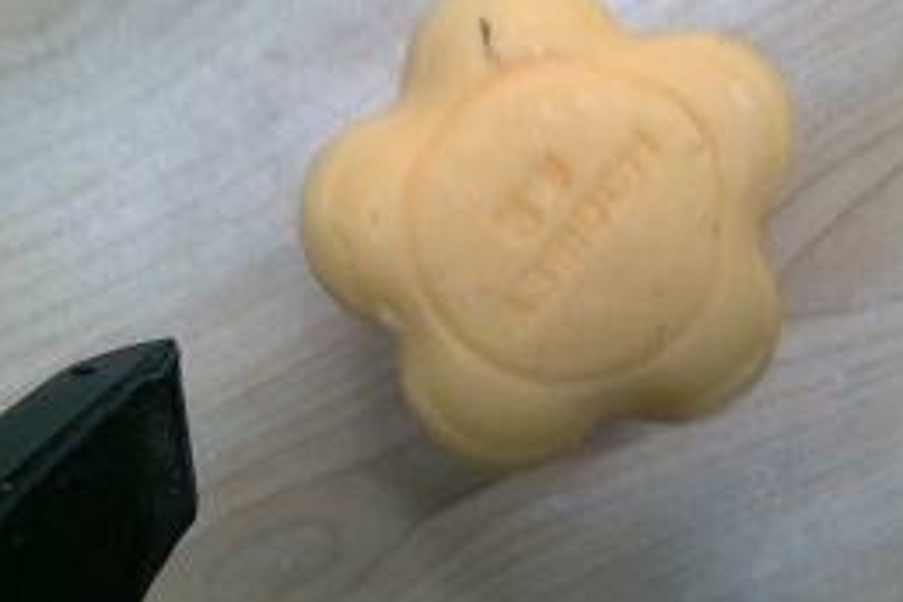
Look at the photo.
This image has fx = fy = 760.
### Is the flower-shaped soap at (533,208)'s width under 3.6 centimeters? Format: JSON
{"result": false}

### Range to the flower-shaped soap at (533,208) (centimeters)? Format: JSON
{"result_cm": 9.0}

